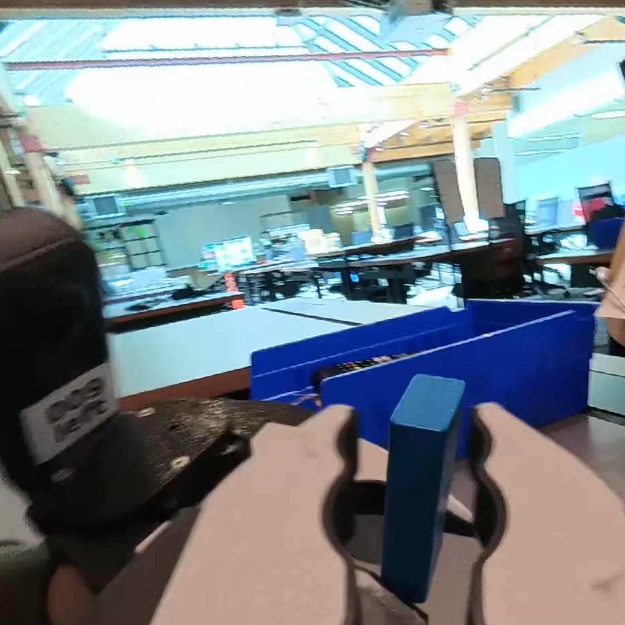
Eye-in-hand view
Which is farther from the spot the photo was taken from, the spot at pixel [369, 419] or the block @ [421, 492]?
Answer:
the spot at pixel [369, 419]
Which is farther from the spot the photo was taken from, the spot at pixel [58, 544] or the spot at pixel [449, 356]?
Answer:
the spot at pixel [449, 356]
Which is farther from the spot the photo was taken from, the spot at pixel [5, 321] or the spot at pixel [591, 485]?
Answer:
the spot at pixel [5, 321]
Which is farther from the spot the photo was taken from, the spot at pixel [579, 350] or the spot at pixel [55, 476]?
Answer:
the spot at pixel [579, 350]
